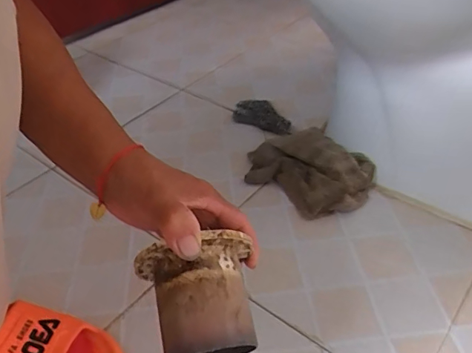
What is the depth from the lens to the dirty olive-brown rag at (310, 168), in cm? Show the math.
Edges: (261, 144), (363, 204)
Real span across the view ≈ 17.5 cm
Apparent span = √((363 - 261)² + (204 - 144)²) = 118 px
Focal length ≈ 450 px
Distance from the camera = focal length · real span / apparent span = 450 · 17.5 / 118 = 66.7 cm
